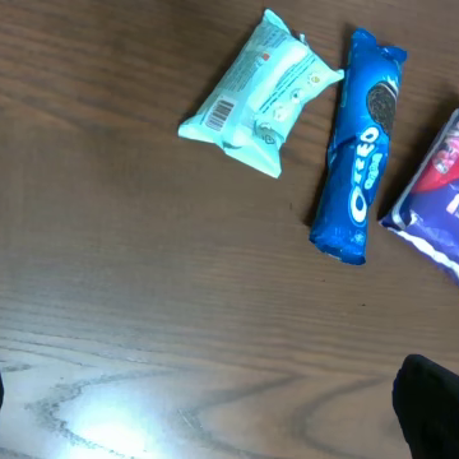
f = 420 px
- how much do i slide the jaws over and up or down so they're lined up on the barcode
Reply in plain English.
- To line the gripper up with the barcode, it should move 1.8 cm to the right and 1.3 cm up.
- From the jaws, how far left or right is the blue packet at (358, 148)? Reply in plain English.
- Compared with the fingertips, the blue packet at (358, 148) sits off to the side by 13.2 cm to the right.
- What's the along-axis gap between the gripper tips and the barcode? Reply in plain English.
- The forward distance from the fingertips along the gripper's pointing direction to the barcode is 24.6 cm.
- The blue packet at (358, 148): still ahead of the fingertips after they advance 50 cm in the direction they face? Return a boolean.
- false
